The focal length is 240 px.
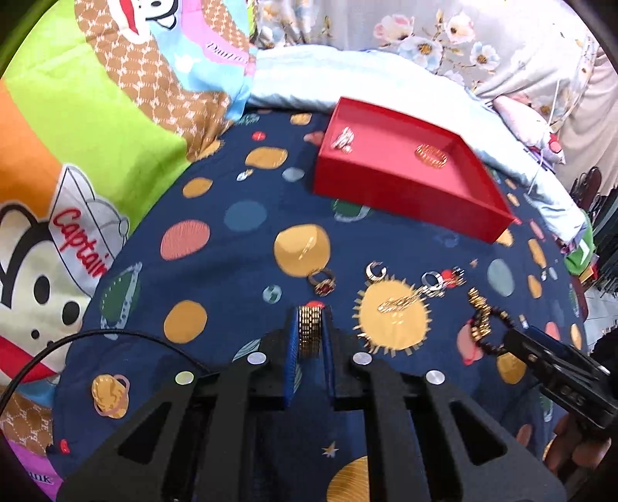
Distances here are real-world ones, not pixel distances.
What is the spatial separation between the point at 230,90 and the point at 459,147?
1.349ft

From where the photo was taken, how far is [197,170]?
257mm

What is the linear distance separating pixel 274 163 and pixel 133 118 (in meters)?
0.187

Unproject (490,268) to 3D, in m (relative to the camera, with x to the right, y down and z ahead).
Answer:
(0.208, 0.020, 0.214)

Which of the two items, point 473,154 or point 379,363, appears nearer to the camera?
point 379,363

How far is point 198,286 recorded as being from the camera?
6.61 inches

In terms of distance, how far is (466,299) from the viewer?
19.0 cm

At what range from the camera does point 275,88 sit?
1.213 ft

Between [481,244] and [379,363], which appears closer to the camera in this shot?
[379,363]

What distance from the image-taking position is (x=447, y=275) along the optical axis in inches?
8.02

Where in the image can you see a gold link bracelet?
(310, 332)

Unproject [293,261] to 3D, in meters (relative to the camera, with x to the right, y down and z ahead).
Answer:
(-0.013, 0.009, 0.189)

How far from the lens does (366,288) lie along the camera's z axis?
0.187 meters

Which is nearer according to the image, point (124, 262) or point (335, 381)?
point (335, 381)

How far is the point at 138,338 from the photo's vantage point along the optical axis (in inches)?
5.24

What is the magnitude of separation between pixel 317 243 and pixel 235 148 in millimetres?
197

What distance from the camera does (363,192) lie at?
0.753 feet

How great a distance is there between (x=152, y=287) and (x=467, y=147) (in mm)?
478
